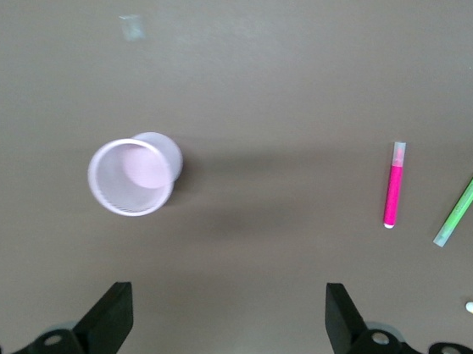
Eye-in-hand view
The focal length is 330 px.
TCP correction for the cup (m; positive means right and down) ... -0.146, -0.031
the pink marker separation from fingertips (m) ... 0.387
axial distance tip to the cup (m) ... 0.276
